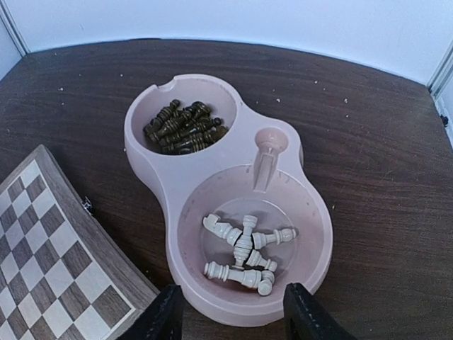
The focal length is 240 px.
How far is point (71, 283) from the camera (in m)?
0.181
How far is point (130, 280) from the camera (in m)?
0.188
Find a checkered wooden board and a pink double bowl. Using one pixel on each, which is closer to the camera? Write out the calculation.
Checkered wooden board: pixel (59, 295), depth ≈ 17.3 cm
Pink double bowl: pixel (249, 173), depth ≈ 22.5 cm
Comparison: 17.3 < 22.5
Closer to the camera: checkered wooden board
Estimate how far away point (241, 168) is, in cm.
22.0
